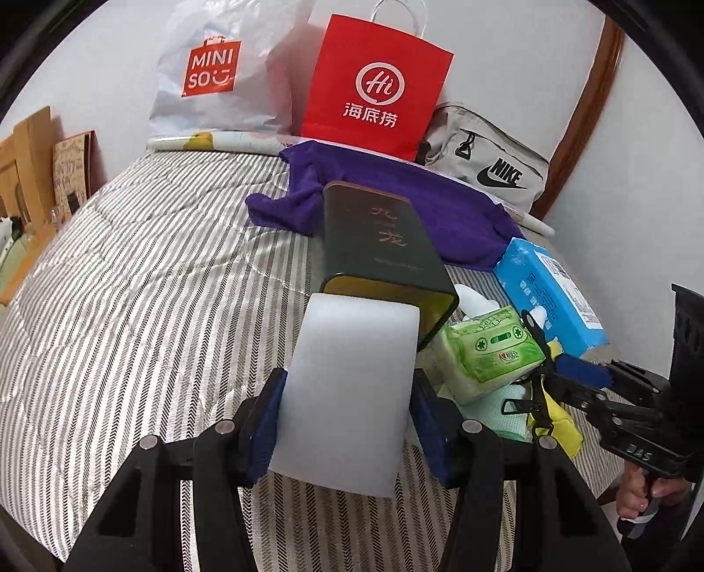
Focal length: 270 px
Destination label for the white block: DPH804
How much deeper does the spot at pixel (x=207, y=208) sit in the image than the spot at pixel (x=368, y=191)? In cm, please. Reply in plain English.
The camera's distance to the spot at pixel (x=207, y=208) is greater than its distance to the spot at pixel (x=368, y=191) by 3.6 centimeters.
In terms of distance from the camera, does the red paper bag at (x=376, y=88) exceed the grey pouch at (x=493, y=170)? Reply YES or NO.
NO.
What's the straight distance from the red paper bag at (x=376, y=88) over to the grey pouch at (x=493, y=170)? In cm, please. Reply in plain English.
The grey pouch at (x=493, y=170) lies at a distance from the red paper bag at (x=376, y=88) of about 28.4 centimeters.
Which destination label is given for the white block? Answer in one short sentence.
The white block's destination label is DPH804.
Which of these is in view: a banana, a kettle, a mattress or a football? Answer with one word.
Mattress
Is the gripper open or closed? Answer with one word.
Open
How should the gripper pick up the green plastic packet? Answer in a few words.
Gently, without squeezing hard
